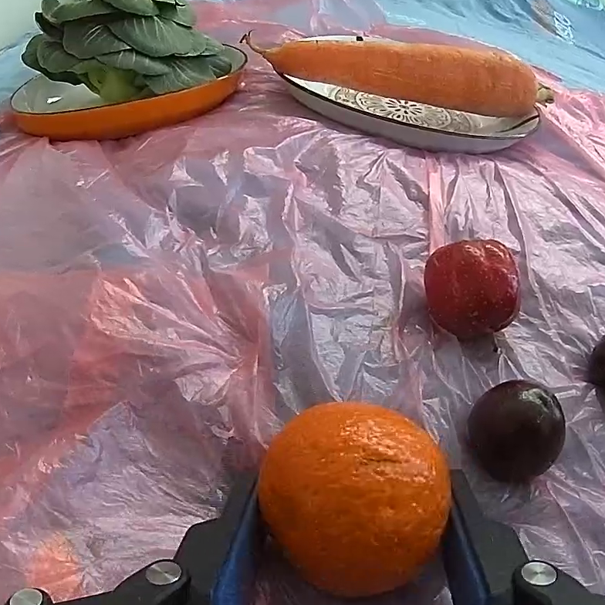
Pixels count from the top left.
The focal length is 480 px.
If you were moving the carrot instead, would you move it right or left, as the camera sees it, to put it dead centre? Answer in JSON.
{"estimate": "left"}
Were both items moved onto the same ray from the camera without changing their distances, which would be the occluder, the large orange at (x=355, y=493) or the red fruit at (x=471, y=281)? Answer in JSON.
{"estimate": "the large orange"}
If you stuck a marker halfway between the large orange at (x=355, y=493) and the red fruit at (x=471, y=281), which side of the marker would the red fruit at (x=471, y=281) be on, right or left? Answer in JSON.
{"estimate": "right"}
Sweeping your eyes across the image from left to right, which do you reach first, the large orange at (x=355, y=493) or the red fruit at (x=471, y=281)? Answer in JSON.
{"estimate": "the large orange"}
Were the carrot exchanged with an item placed at the very middle of the picture, in which direction, right or left, would the carrot be carried? Answer in JSON.
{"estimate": "left"}
Using a camera frame where z increases straight out from the lens, is the z value of the carrot smaller than that of the red fruit at (x=471, y=281)? Answer in JSON.
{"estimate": "no"}
